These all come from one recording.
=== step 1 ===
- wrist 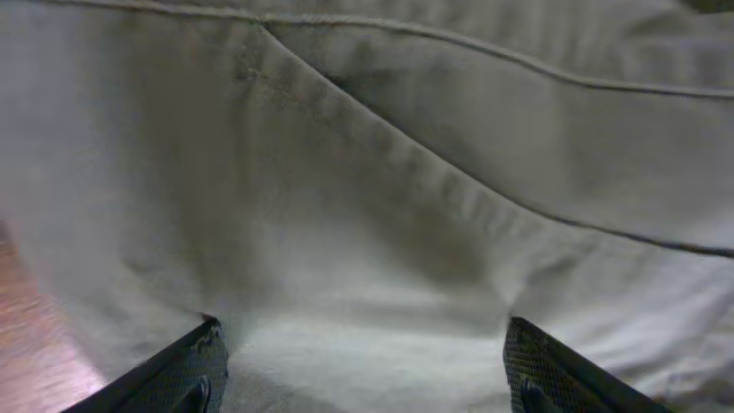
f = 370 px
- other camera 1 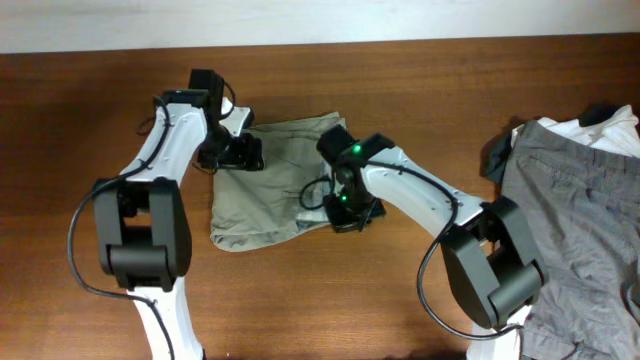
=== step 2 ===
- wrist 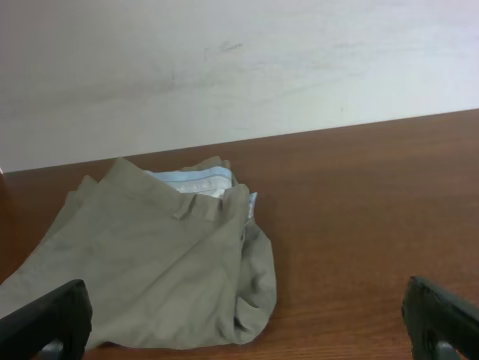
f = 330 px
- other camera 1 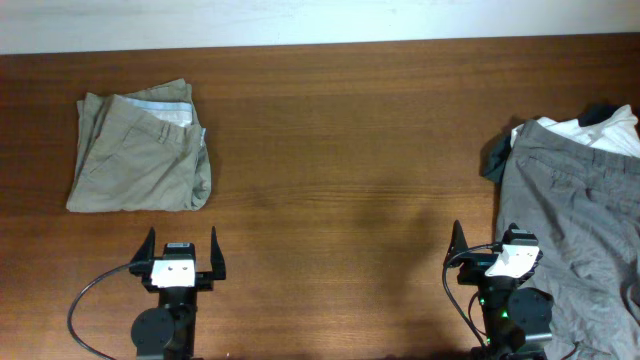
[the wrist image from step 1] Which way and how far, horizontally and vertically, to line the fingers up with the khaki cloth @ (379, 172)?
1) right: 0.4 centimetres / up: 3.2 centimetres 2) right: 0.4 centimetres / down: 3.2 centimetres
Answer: 1) right: 0.4 centimetres / up: 3.2 centimetres
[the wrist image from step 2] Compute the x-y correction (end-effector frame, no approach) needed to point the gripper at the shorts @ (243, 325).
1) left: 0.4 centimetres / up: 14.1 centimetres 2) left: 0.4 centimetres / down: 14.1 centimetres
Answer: 2) left: 0.4 centimetres / down: 14.1 centimetres
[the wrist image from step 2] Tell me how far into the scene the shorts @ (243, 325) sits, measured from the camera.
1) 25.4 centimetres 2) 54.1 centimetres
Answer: 1) 25.4 centimetres
